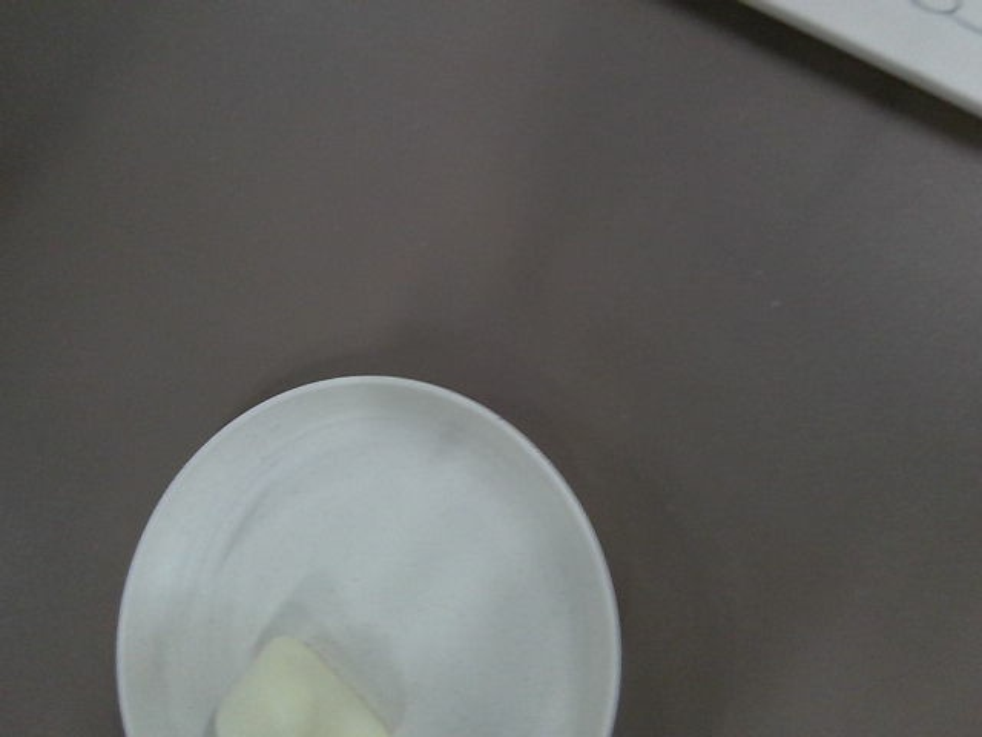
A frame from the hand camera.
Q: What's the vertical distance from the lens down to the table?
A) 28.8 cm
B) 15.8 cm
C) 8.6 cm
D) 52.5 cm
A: A) 28.8 cm
